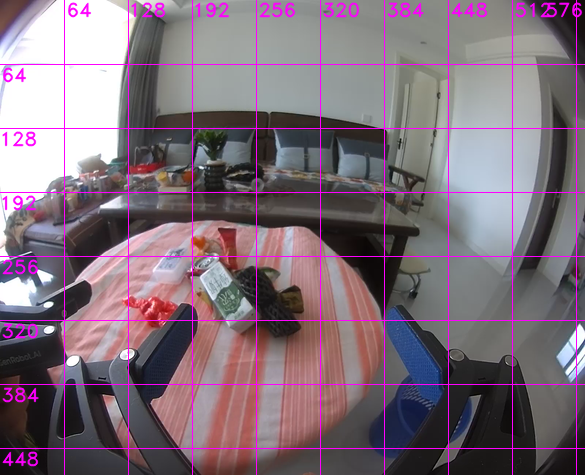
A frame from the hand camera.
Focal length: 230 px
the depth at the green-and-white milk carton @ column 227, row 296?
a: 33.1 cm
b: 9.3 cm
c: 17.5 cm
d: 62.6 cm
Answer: a
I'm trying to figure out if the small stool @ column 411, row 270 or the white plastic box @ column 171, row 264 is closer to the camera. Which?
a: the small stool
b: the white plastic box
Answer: b
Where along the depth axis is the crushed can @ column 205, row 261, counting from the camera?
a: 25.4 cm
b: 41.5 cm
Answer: b
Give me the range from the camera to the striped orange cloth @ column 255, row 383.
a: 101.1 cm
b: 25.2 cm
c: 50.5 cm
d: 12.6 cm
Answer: b
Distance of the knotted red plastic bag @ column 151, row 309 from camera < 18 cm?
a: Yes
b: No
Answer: b
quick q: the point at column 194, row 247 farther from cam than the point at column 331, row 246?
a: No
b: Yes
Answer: a
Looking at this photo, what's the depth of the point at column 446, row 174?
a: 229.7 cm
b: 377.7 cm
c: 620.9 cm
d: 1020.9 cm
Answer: a
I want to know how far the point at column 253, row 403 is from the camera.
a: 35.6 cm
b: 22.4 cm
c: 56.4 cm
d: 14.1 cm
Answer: b
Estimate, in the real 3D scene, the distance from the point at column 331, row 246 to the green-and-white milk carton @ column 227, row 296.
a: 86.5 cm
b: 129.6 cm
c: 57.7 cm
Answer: a
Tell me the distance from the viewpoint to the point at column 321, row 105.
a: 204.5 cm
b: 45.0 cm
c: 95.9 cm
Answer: a
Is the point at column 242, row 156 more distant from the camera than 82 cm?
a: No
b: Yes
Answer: b
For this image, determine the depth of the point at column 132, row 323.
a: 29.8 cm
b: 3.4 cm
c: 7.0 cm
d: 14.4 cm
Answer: a
